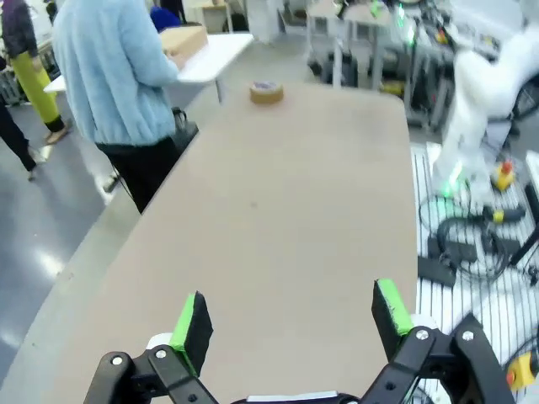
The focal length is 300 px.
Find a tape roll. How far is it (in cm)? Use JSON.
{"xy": [266, 93], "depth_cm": 87.6}
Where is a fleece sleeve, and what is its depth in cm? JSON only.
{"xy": [154, 71], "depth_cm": 77.4}
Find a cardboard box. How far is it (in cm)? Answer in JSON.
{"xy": [182, 41], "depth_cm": 118.1}
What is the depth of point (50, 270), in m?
1.429
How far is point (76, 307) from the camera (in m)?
1.280
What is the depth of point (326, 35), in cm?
352.3
